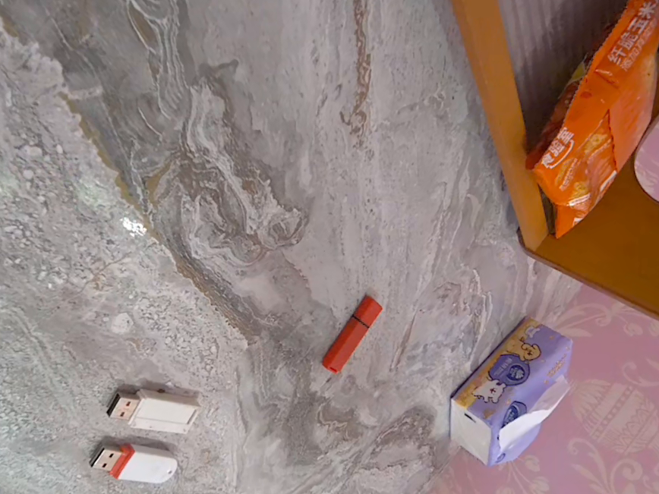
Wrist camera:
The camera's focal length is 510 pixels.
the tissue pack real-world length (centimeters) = 16
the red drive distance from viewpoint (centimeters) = 35
